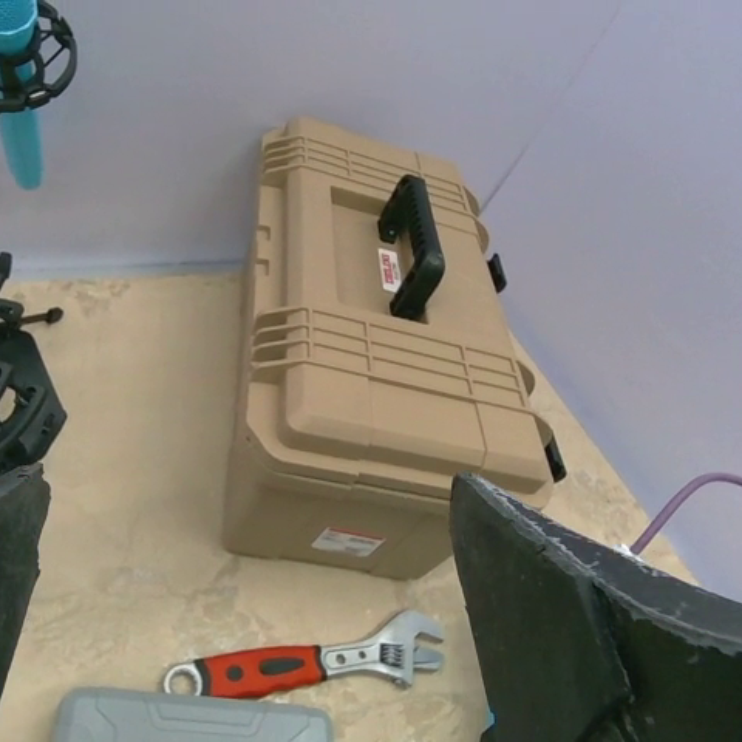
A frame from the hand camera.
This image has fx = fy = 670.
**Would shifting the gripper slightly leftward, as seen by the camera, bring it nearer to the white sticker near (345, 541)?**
no

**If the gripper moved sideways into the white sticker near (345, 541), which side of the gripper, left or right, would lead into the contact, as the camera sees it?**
right

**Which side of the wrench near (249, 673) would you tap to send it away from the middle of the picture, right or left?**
right

